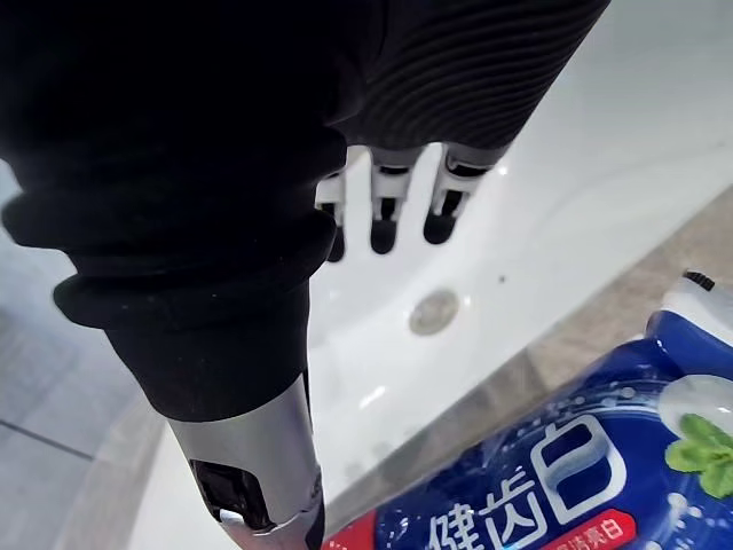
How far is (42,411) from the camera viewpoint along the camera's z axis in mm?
520

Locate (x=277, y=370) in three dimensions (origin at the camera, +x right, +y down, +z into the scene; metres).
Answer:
(-0.015, 0.015, 0.065)

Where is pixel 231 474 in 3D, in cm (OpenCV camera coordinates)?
(-2.5, 3.7, 6.9)

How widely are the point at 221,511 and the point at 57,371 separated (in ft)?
1.955

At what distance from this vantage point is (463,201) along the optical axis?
5.39 inches

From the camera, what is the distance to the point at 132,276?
5.1 centimetres

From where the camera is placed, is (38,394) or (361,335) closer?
(361,335)

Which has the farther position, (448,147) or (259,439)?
(448,147)

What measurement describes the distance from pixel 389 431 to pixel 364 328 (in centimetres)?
13.4

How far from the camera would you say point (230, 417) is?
6.4 centimetres

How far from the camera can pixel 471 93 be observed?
73 mm

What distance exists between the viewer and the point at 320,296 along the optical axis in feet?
1.282

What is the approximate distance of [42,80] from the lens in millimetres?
38

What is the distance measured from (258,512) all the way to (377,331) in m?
0.282

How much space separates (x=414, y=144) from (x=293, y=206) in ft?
0.157

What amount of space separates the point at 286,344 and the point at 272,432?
19 mm

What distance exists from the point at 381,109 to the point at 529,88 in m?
0.031

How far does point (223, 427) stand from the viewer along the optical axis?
6.5 cm

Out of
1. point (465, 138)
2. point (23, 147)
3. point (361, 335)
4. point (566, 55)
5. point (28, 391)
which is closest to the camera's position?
point (23, 147)

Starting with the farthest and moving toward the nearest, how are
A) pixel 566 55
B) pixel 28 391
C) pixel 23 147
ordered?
pixel 28 391 > pixel 566 55 > pixel 23 147

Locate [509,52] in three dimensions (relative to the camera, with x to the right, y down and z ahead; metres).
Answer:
(0.028, -0.044, 0.063)

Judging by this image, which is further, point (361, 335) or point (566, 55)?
point (361, 335)

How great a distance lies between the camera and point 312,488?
0.082m
